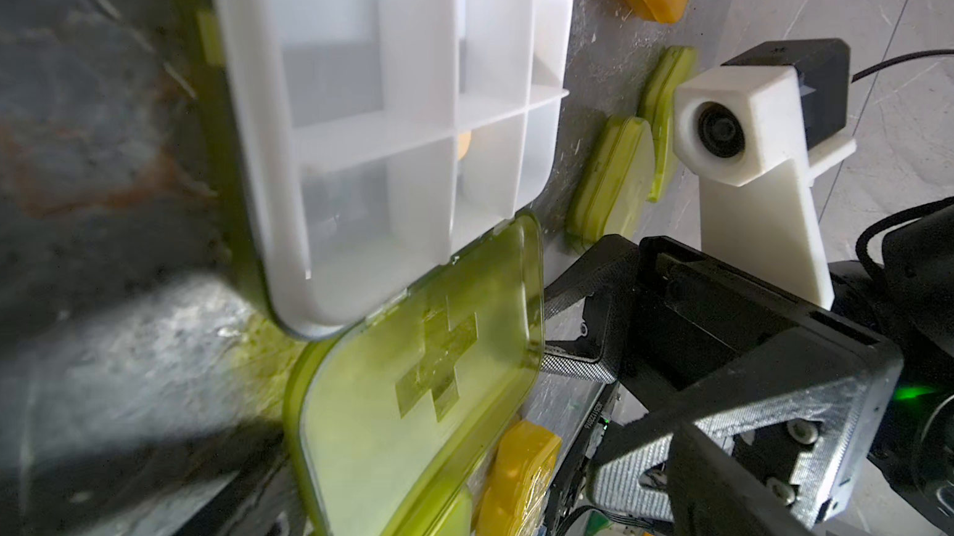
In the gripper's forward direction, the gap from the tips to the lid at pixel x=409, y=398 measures 1.8 cm.
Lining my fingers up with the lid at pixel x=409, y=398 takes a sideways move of 2.2 cm left.
